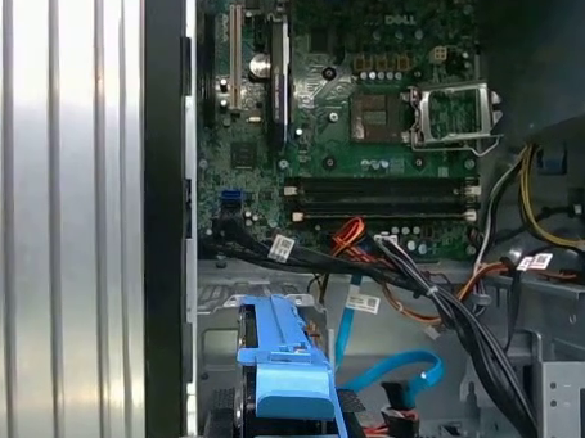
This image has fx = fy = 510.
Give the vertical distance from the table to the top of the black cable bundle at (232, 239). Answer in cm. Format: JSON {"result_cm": 8.8}
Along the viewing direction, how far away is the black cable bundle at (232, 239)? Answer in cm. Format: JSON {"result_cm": 37.3}
